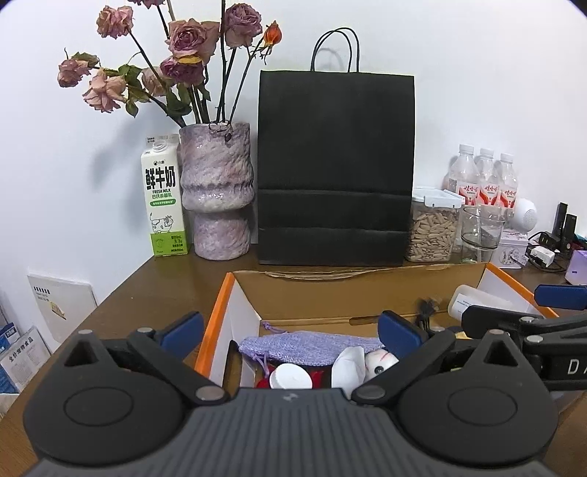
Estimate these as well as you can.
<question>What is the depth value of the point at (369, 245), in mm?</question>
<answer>448</answer>
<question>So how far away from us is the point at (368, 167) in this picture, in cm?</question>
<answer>40.8</answer>
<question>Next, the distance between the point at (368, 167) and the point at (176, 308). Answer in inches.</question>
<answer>13.9</answer>
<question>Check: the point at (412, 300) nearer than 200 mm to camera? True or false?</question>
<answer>false</answer>
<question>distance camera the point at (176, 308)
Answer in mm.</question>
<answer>340</answer>
